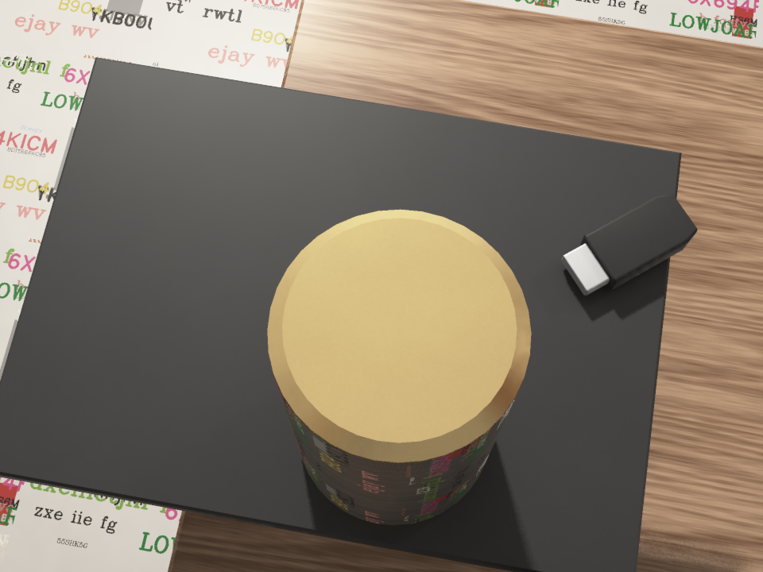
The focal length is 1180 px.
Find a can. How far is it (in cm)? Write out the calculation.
Pixel: (397, 361)
Opposite edges: (271, 307), (506, 416)
Size in pixels = sqrt((506 - 271)^2 + (416 - 307)^2) = 259 px
Physical size ≈ 6.4 cm
Depth = focal length * physical size / size in pixels = 1180 * 6.4 / 259 = 29.2 cm
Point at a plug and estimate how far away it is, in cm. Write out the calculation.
Pixel: (630, 244)
Opposite edges: (572, 276), (686, 212)
Size in pixels = sqrt((686 - 572)^2 + (276 - 212)^2) = 131 px
Physical size ≈ 4.8 cm
Depth = focal length * physical size / size in pixels = 1180 * 4.8 / 131 = 43.2 cm
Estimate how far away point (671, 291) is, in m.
0.562
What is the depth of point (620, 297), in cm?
42.2
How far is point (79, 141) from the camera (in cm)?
44.2
